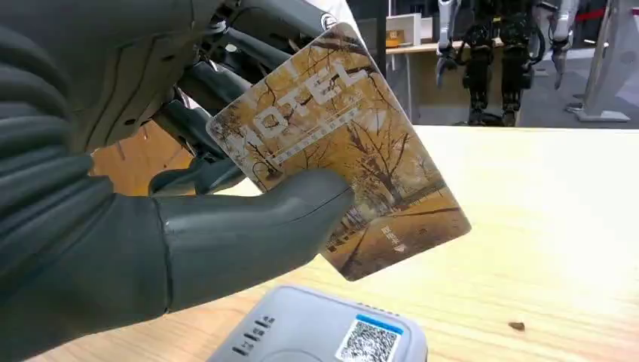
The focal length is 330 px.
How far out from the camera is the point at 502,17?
188.5cm

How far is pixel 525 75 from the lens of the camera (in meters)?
1.982

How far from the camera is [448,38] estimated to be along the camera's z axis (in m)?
2.116

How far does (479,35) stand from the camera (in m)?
1.969

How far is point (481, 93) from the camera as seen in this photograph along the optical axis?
88.56 inches

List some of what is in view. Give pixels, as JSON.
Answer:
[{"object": "sensor", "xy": [324, 335]}, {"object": "card", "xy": [354, 161]}]

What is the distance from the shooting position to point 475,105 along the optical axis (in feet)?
7.687
